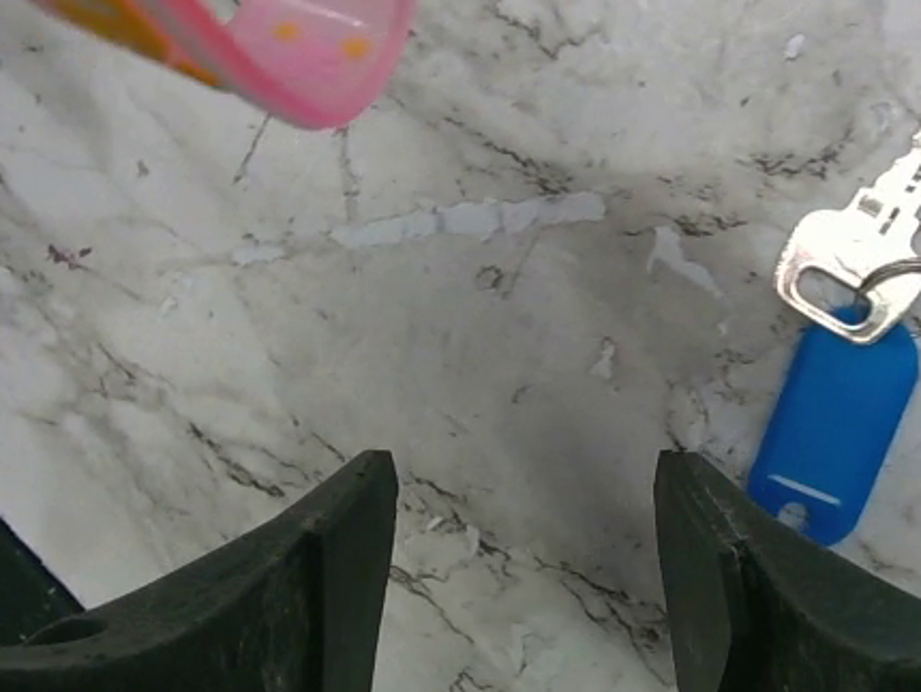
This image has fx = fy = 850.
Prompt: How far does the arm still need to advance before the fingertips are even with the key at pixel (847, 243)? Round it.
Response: Something like 4 cm.

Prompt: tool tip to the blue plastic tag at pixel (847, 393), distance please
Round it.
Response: Looks like 6 cm.

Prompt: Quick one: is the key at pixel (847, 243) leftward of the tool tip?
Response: no

